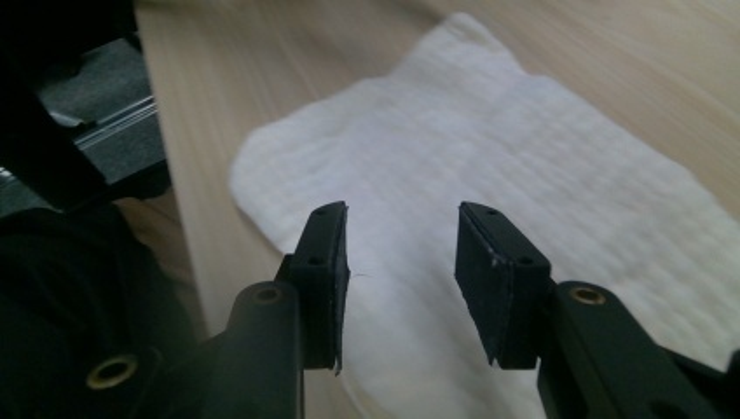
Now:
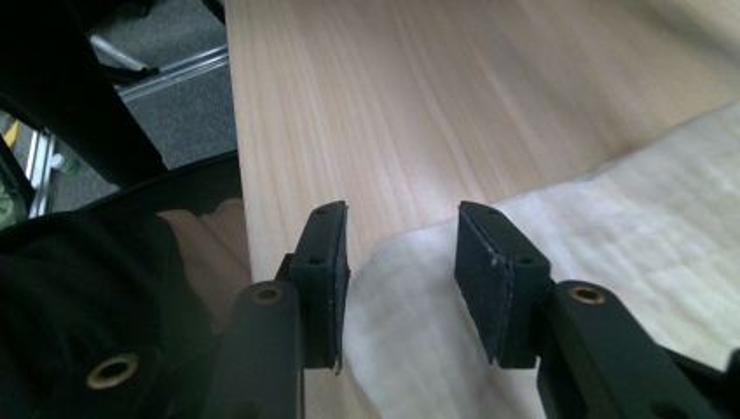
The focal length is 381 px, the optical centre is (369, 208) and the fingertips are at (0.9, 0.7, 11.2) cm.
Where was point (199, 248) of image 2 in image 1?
[147, 221]
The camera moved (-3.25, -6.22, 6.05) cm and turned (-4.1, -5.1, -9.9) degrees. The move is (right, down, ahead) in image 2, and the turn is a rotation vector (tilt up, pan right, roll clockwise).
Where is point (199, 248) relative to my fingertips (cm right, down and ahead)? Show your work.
Match in image 1: (147, 221)
Lens distortion: small
Without the rotation = (147, 221) rotated by (4.1, 5.1, 9.9) degrees = (193, 160)
Shift in y = 160 - 248 = -88 px
Pixels from centre = 160 - 208 = -48 px
Depth = (focal length * move down - pixels from centre * move ahead) / shift = (381 * (-6.22) - (-48) * 6.05) / (-88) = (-2369.82 - (-290.4)) / (-88) = -2079.42 / (-88) = 23.6 cm
Right of the camera = (x - centre x) * depth / focal length = (199 - 369) * 23.6 / 381 = -10.5 cm
Down from the camera = (y - centre y) * depth / focal length = (248 - 208) * 23.6 / 381 = 2.5 cm
From the fingertips = (right, down, depth) - fingertips = (-10.5, 2.5, 23.6) - (0.9, 0.7, 11.2) = (-11.4, 1.8, 12.4) cm
Is that point where the fingertips would close? no
